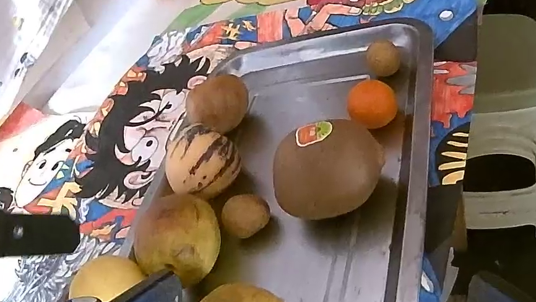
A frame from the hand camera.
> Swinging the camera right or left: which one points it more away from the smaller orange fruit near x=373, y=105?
left
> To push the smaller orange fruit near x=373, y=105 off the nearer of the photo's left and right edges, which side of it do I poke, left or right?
left
